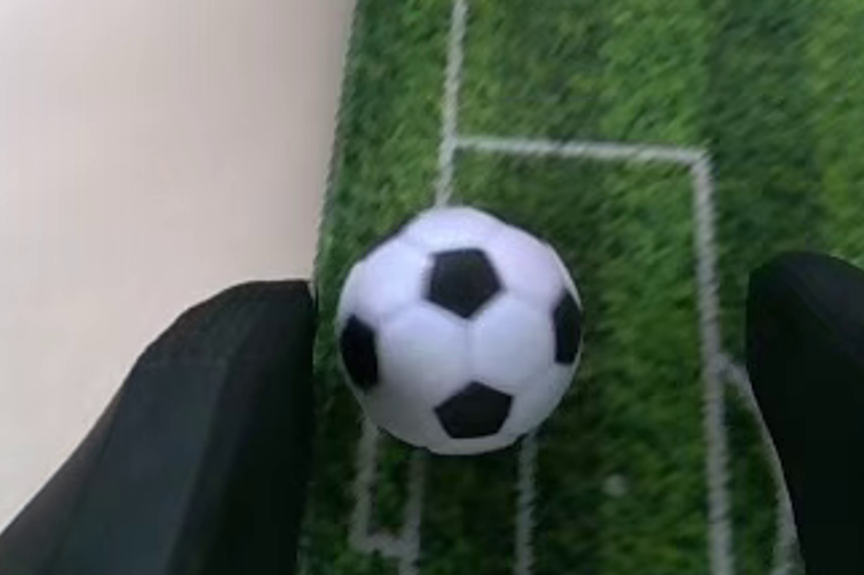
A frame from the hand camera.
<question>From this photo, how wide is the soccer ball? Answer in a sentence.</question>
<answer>Width-wise, the soccer ball comes in at 0.9 inches.</answer>
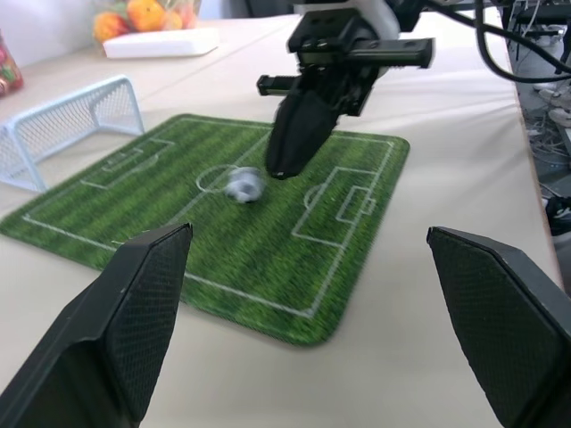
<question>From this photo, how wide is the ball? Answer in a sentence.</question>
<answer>Width-wise, the ball comes in at 1.0 inches.</answer>
